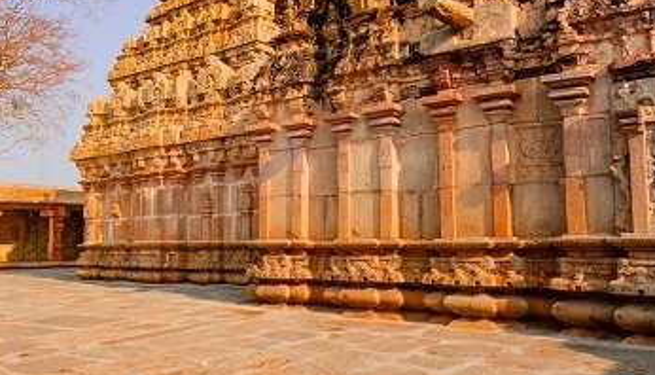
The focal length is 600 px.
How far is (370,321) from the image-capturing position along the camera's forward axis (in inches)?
307

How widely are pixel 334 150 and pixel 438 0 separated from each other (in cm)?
275

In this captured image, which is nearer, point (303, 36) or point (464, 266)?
point (464, 266)

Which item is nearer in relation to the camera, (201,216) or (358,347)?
(358,347)

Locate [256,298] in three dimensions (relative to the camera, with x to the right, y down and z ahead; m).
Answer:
(-1.13, 1.73, 9.49)

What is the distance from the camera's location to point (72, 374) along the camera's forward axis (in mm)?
4828

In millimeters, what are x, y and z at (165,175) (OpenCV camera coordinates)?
(-4309, -334, 15794)

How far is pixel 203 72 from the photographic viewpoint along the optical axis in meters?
16.7

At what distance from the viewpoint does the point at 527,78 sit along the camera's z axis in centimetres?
743

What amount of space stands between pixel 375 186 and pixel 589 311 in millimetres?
3203

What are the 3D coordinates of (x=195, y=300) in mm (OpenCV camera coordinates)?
(-2278, 1928, 10338)

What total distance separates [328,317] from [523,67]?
403cm

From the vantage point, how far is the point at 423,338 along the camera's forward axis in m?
6.46

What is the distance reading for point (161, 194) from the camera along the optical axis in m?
15.9

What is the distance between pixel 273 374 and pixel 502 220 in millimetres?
3696

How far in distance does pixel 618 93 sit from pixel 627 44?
0.58 meters

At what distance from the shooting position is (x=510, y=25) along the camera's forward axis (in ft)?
25.1

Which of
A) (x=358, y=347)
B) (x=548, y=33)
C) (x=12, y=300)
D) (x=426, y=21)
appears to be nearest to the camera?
(x=358, y=347)

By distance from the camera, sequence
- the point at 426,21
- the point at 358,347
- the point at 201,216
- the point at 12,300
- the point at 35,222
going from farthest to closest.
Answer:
the point at 35,222, the point at 201,216, the point at 12,300, the point at 426,21, the point at 358,347

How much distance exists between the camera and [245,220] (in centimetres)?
1424

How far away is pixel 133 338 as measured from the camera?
6.47 metres

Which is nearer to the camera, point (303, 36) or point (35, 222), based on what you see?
point (303, 36)

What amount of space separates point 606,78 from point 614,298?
7.75ft
